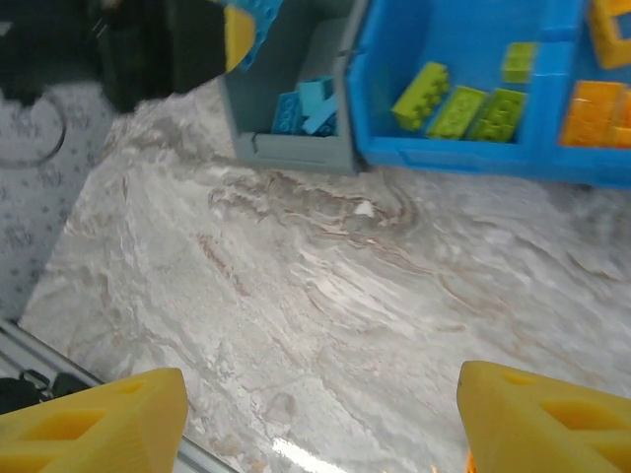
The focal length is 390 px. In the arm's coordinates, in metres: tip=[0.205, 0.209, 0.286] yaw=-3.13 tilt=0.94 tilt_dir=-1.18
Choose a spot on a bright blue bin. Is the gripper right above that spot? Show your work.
Bright blue bin: at (465, 34)
Where the gripper would land: (467, 393)
Error right in the image ≈ 0.059 m
Error up in the image ≈ 0.362 m
Image right, in the arm's axes = (cos(yaw), sin(yaw)) = (cos(-3.13), sin(-3.13)) = (-1.000, -0.012)
Image up, in the arm's axes = (-sin(yaw), cos(yaw)) = (0.012, -1.000)
Move = error right × image right + error up × image up = 0.059 × (-1.000, -0.012) + 0.362 × (0.012, -1.000) = (-0.055, -0.363) m
Target = tip + move = (0.205, 0.209) + (-0.055, -0.363) = (0.150, -0.154) m
Distance to move = √((-0.055)² + (-0.363)²) = 0.367 m
Lined up (within 0.02 m)? 0.367 ≥ 0.02, so no
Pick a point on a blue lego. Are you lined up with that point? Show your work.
Blue lego: at (288, 118)
Where the gripper would land: (467, 393)
Error right in the image ≈ -0.151 m
Error up in the image ≈ 0.310 m
Image right, in the arm's axes = (cos(yaw), sin(yaw)) = (cos(-3.13), sin(-3.13)) = (-1.000, -0.012)
Image up, in the arm's axes = (-sin(yaw), cos(yaw)) = (0.012, -1.000)
Move = error right × image right + error up × image up = -0.151 × (-1.000, -0.012) + 0.310 × (0.012, -1.000) = (0.155, -0.308) m
Target = tip + move = (0.205, 0.209) + (0.155, -0.308) = (0.360, -0.099) m
Distance to move = √(0.155² + (-0.308)²) = 0.345 m
Lined up (within 0.02 m)? 0.345 ≥ 0.02, so no
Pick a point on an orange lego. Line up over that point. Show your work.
Orange lego: at (593, 117)
Where the gripper would land: (467, 393)
Error right in the image ≈ 0.135 m
Error up in the image ≈ 0.205 m
Image right, in the arm's axes = (cos(yaw), sin(yaw)) = (cos(-3.13), sin(-3.13)) = (-1.000, -0.012)
Image up, in the arm's axes = (-sin(yaw), cos(yaw)) = (0.012, -1.000)
Move = error right × image right + error up × image up = 0.135 × (-1.000, -0.012) + 0.205 × (0.012, -1.000) = (-0.133, -0.207) m
Target = tip + move = (0.205, 0.209) + (-0.133, -0.207) = (0.072, 0.002) m
Distance to move = √((-0.133)² + (-0.207)²) = 0.246 m
Lined up already (within 0.02 m)? 0.246 ≥ 0.02, so no
